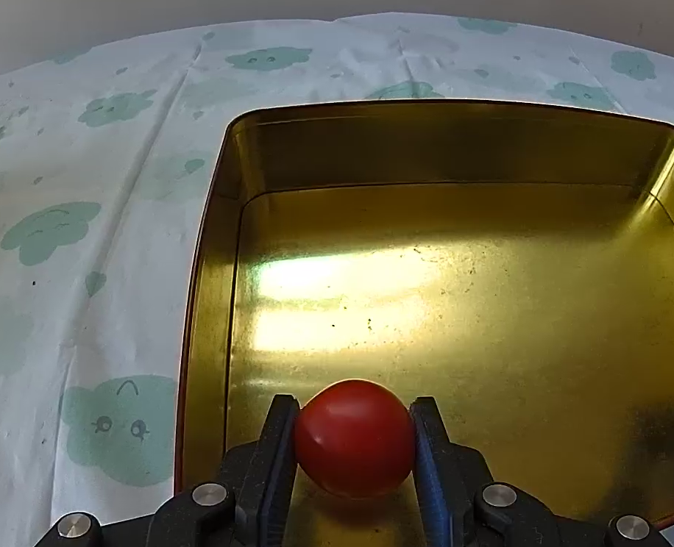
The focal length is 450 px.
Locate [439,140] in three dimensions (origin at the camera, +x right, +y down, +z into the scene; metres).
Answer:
(0.048, -0.063, 0.202)

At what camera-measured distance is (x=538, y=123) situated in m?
0.194

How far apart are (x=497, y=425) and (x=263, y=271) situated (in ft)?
0.371

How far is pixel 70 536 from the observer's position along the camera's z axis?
0.060 m

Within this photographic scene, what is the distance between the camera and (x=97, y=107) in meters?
0.297

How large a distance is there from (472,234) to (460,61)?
0.192m

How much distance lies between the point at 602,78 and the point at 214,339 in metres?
0.376

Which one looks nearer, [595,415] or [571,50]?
[595,415]

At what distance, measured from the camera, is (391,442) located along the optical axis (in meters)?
0.101

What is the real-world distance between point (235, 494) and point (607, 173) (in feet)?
0.782

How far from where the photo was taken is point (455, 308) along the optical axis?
178 millimetres

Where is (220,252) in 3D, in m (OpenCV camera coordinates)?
(-0.043, -0.008, 0.163)

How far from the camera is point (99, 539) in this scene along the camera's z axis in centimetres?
6.4

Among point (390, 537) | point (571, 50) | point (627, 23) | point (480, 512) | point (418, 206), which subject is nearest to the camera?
point (480, 512)

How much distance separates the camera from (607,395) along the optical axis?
0.495 ft

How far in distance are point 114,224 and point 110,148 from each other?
0.255 feet

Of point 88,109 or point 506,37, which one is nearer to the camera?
point 88,109

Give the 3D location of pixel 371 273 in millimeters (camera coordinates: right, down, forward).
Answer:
(14, 0, 191)

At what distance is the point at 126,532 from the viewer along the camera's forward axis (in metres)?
0.070

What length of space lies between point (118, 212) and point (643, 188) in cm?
29.4

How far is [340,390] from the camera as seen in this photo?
109 millimetres

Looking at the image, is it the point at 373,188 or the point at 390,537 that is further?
the point at 373,188

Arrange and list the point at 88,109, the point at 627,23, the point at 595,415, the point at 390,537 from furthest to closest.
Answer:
the point at 627,23
the point at 88,109
the point at 595,415
the point at 390,537
